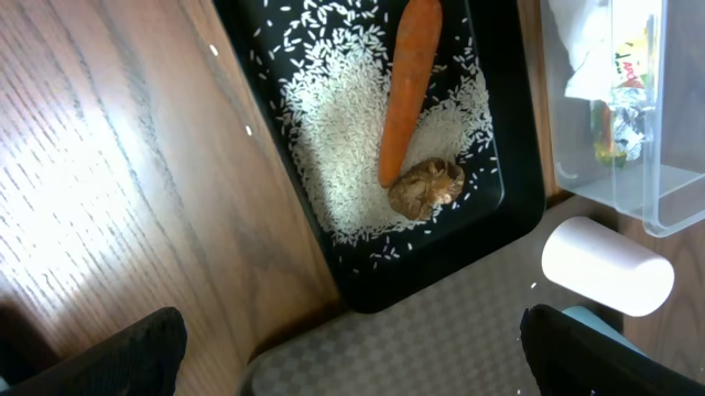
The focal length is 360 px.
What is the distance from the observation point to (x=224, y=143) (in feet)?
0.806

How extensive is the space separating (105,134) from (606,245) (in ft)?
1.351

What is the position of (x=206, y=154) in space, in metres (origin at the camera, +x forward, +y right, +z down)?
(0.244, -0.102, -0.031)

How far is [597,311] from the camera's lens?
0.427 m

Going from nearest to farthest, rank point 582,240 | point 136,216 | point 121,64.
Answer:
point 121,64 < point 136,216 < point 582,240

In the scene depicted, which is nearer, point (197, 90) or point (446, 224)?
point (197, 90)

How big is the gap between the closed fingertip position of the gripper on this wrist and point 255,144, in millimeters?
187

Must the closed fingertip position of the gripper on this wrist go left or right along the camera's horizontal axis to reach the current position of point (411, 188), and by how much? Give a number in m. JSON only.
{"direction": "right", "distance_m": 0.043}

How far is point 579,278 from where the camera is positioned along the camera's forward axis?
342 millimetres

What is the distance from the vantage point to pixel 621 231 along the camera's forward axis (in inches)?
15.84

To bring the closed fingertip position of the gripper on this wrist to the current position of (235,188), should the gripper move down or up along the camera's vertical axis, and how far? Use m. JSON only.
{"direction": "up", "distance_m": 0.041}

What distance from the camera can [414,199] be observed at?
0.275 metres

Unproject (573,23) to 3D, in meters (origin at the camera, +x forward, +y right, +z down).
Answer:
(0.281, 0.173, -0.140)

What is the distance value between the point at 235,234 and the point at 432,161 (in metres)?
0.161

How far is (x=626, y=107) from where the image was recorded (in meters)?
0.265

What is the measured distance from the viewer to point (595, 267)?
0.325 m

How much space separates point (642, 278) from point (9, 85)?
0.469m

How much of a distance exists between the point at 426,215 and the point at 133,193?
0.699 feet

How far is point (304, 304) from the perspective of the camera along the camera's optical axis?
30.3 centimetres

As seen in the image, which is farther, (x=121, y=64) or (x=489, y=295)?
(x=489, y=295)

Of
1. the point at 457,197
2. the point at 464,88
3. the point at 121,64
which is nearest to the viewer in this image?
the point at 121,64

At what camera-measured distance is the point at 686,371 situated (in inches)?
21.32

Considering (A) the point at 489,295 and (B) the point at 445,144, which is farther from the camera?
(A) the point at 489,295

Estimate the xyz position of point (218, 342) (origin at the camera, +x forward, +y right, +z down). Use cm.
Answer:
(28.9, -11.1, 11.7)

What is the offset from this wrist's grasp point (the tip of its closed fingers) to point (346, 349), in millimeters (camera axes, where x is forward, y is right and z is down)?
(230, -7, 103)

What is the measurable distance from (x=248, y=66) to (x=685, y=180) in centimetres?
37.1

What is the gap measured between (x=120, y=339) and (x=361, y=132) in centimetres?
21.9
